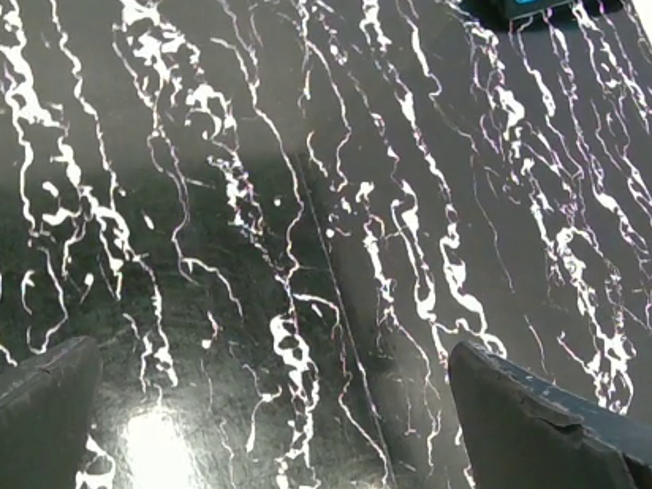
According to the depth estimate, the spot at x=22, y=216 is 39.6 cm from the camera.
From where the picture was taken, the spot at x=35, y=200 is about 40.3 cm away.
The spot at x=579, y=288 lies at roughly 59.8 cm from the camera.
